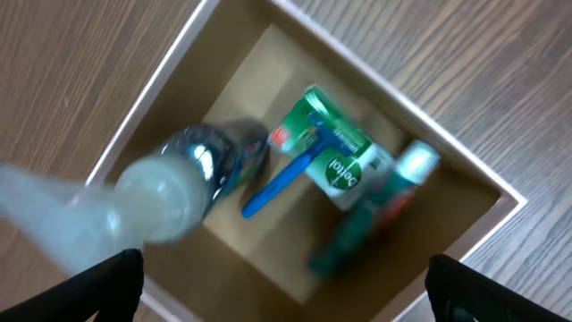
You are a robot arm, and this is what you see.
required lateral move for the green-and-white packet at pixel (x=337, y=154): right
the white cap at pixel (x=417, y=162) offset left or right (centimetres; use signs: + is right): +9
range to the blue razor at pixel (x=286, y=174) from gripper tips (centimetres): 13
gripper advance to level with the green-and-white packet at pixel (x=337, y=154) (centimetres): 13
